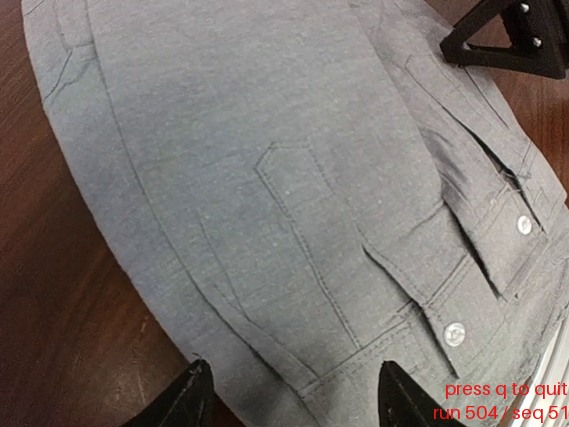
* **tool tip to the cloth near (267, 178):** 8 cm
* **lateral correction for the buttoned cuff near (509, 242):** right: 13 cm
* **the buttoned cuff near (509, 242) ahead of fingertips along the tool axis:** 7 cm
